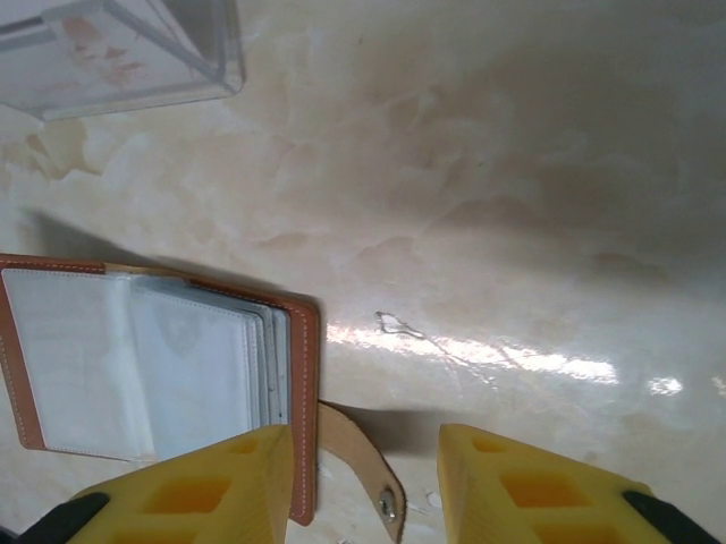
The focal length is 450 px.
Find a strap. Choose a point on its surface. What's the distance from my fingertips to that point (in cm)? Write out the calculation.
Where the fingertips would meet: pixel (366, 445), depth ~ 9.3 cm
Strap: pixel (342, 436), depth ~ 17.3 cm
Ahead = object depth - fingertip depth = 17.3 - 9.3 = 8.0 cm
Right of the fingertips ~ -0.9 cm
Down from the fingertips ~ 2.7 cm
Distance = sqrt(ahead**2 + right**2 + down**2) = sqrt(8.0**2 + (-0.9)**2 + 2.7**2) = 8.5 cm
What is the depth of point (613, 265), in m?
0.119
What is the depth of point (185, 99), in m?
0.156
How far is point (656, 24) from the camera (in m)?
0.100
